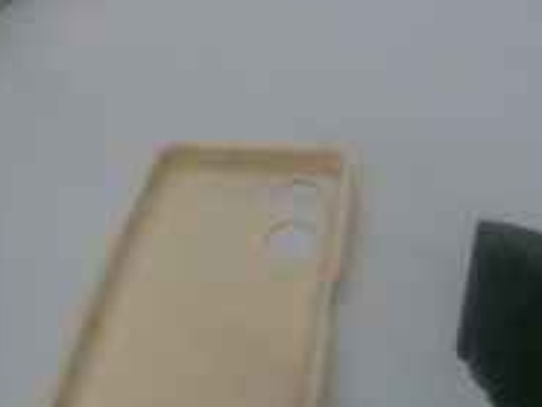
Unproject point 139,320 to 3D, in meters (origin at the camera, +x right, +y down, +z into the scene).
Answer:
(-0.046, 0.041, 0.215)

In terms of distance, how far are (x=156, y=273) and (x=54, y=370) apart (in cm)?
5.0

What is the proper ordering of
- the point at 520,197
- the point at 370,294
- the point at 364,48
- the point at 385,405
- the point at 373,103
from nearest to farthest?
the point at 385,405 < the point at 370,294 < the point at 520,197 < the point at 373,103 < the point at 364,48

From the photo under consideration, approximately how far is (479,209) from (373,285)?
0.163ft

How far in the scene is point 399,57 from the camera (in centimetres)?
30.4

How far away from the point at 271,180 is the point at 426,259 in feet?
0.217

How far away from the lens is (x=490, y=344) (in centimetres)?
9.1

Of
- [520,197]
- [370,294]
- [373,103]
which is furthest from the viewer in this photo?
[373,103]

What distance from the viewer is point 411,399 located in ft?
0.633

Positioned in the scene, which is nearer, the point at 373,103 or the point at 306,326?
the point at 306,326

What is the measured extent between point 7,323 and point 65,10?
216 mm

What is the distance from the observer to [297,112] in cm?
28.3

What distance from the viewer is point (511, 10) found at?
31.9 cm

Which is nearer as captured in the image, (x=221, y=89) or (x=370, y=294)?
(x=370, y=294)

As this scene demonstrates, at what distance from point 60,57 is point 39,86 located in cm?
2.5

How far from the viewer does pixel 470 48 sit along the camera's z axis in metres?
0.303

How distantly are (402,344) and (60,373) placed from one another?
0.109 m

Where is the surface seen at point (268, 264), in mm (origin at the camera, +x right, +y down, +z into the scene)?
(-2, 22, 228)

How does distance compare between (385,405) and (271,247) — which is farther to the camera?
(271,247)

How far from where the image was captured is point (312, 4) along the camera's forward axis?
13.38 inches

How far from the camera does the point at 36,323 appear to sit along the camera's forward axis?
21.8cm

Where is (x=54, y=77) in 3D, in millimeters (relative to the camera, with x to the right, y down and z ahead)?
(-113, -66, 319)

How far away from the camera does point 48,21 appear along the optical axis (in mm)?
356
